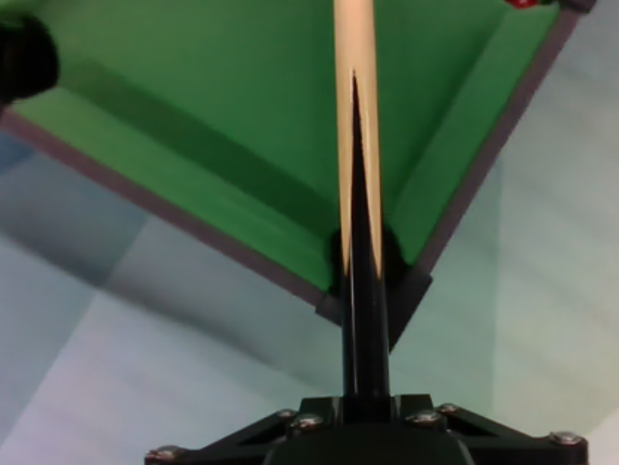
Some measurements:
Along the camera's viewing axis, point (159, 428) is 388 millimeters out.
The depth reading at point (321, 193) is 307 millimeters.
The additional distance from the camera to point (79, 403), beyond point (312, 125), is 86 millimeters.
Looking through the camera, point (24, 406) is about 393 millimeters away.
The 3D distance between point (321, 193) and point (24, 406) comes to 218 millimeters.
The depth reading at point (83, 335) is 385 millimeters.
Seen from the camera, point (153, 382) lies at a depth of 385 millimeters.
